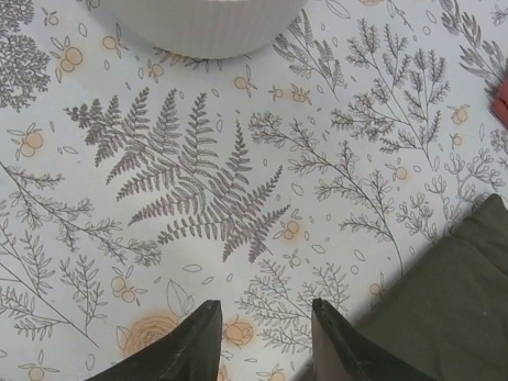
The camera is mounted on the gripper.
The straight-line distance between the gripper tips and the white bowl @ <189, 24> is 0.162 m.
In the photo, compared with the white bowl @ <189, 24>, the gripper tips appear lower.
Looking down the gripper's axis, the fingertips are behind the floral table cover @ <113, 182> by 0.136 m.
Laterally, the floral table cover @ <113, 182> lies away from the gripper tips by 0.102 m to the left.
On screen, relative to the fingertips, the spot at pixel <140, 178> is higher.
